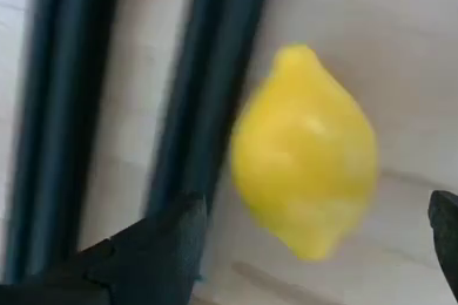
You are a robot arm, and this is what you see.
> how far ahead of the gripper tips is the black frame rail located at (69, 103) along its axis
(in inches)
around 1.5in
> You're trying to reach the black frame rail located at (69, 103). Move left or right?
left
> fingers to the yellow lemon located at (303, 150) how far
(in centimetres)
around 1.9cm
